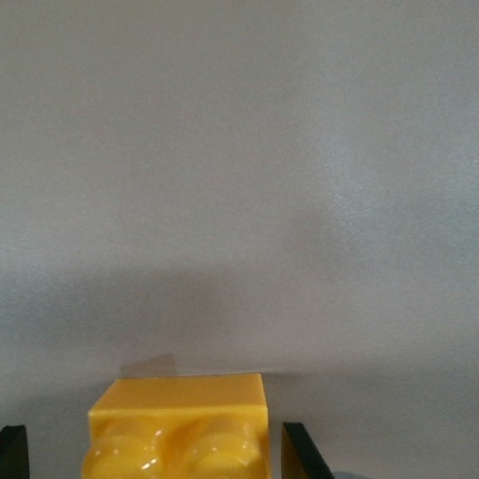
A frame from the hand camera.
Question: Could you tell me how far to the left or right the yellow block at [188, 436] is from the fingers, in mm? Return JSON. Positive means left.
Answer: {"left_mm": -12}

